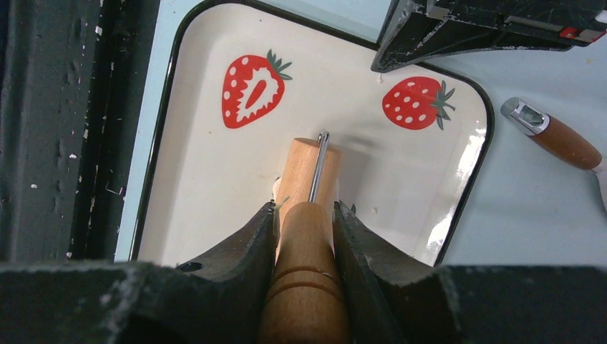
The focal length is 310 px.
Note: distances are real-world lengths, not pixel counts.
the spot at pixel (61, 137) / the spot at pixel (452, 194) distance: 33 centimeters
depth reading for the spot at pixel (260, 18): 22 centimeters
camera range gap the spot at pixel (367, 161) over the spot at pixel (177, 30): 6 centimeters
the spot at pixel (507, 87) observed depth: 27 centimeters
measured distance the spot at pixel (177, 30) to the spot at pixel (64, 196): 16 centimeters
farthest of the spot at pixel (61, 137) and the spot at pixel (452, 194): The spot at pixel (452, 194)
